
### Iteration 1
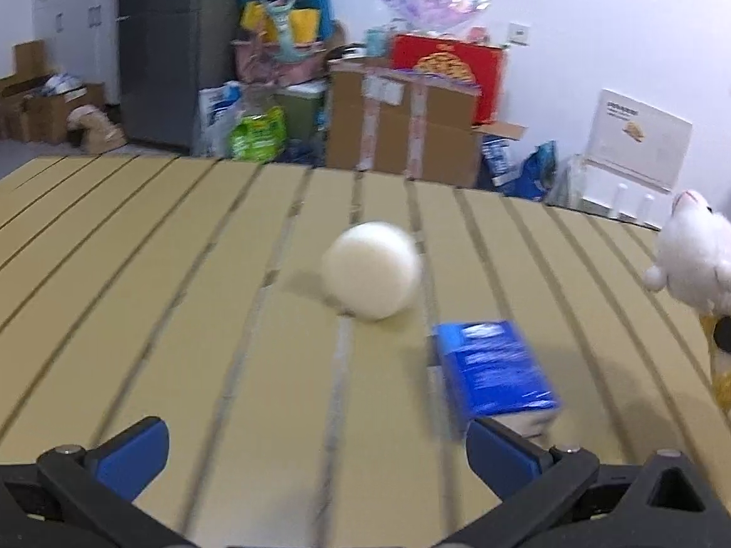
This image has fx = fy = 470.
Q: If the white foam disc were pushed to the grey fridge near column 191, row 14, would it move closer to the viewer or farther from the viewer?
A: Farther.
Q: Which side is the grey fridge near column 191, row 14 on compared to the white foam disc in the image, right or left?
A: Left.
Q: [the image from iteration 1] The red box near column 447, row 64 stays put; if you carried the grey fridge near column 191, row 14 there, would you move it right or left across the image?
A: Right.
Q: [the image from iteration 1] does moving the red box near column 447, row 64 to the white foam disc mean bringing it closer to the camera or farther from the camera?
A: Closer.

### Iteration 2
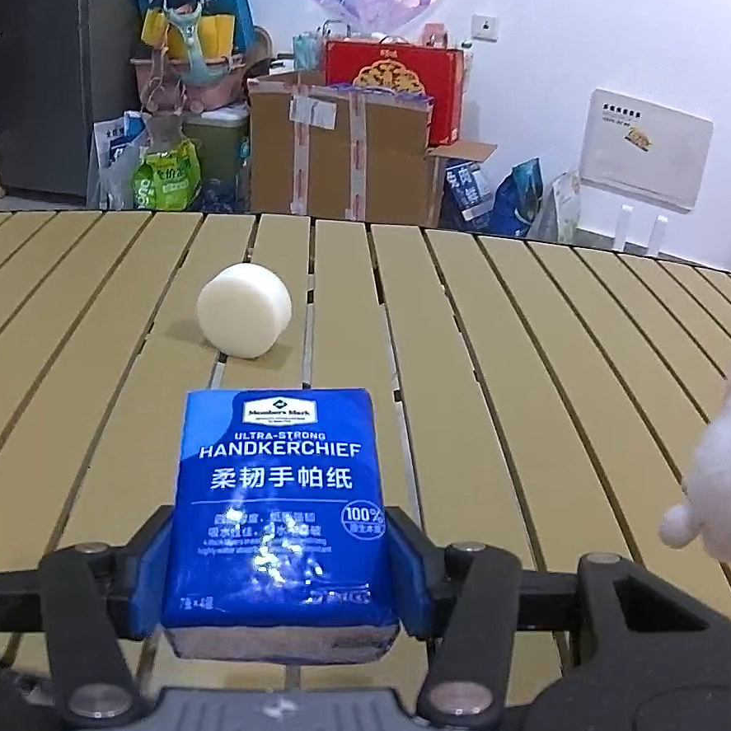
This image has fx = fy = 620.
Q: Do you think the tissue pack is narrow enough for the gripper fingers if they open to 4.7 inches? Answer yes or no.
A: Yes.
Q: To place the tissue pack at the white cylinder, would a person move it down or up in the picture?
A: Up.
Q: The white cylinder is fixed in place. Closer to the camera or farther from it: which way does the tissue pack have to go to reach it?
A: Farther.
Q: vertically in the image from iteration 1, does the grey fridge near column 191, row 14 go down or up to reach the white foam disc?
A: Down.
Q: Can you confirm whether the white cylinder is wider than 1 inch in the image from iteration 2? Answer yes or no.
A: Yes.
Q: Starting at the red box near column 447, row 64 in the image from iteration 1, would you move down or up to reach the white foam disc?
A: Down.
